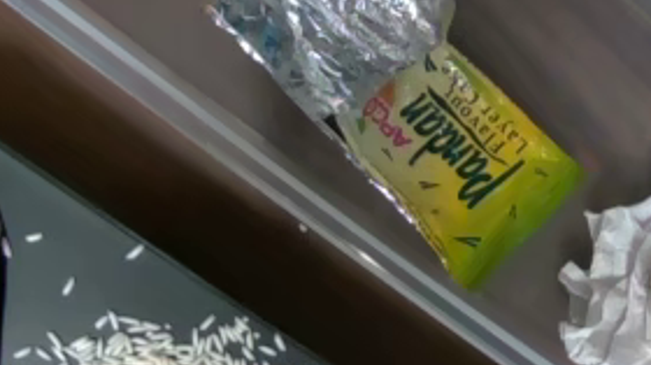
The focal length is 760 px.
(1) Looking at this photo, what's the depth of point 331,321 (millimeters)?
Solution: 256
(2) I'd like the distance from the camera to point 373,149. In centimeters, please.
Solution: 24.5
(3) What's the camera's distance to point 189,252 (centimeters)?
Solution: 25.1
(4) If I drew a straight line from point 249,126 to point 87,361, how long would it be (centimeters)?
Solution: 9.3
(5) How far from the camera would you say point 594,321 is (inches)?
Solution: 9.3
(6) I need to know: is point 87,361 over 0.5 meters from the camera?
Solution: Nope
